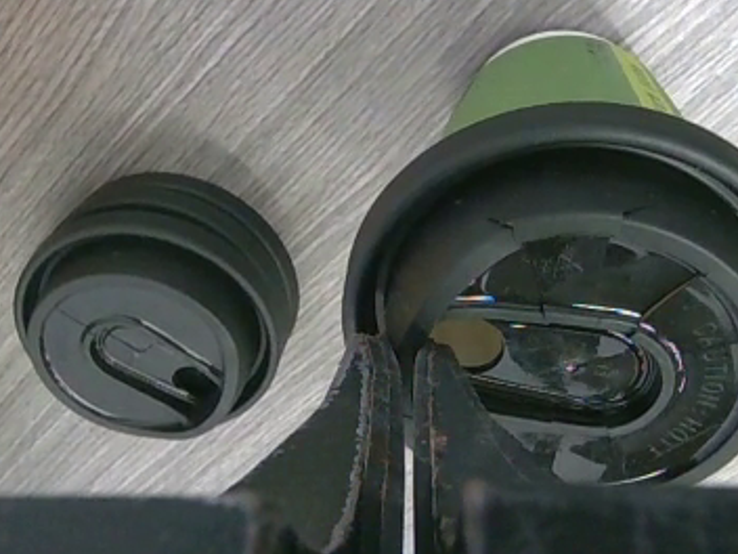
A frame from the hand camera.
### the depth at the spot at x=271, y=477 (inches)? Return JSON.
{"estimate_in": 3.3}

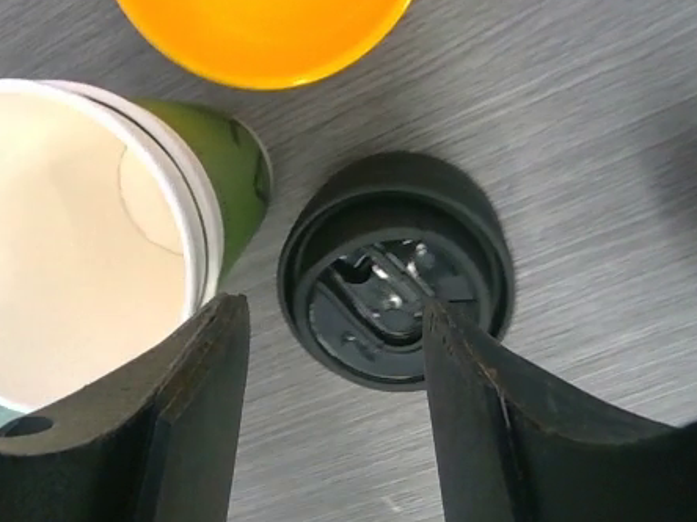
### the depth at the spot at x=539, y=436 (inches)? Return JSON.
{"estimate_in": 2.6}

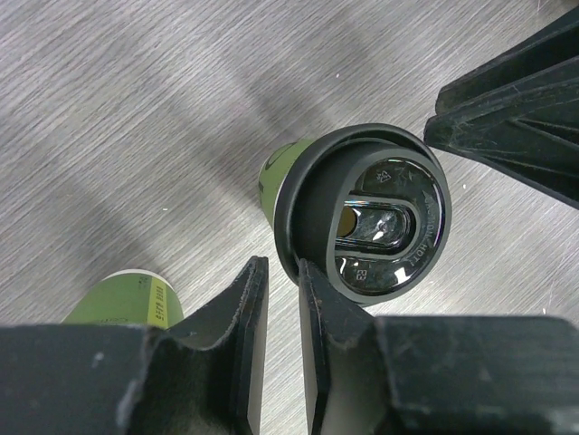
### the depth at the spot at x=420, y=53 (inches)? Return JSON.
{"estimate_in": 10.6}

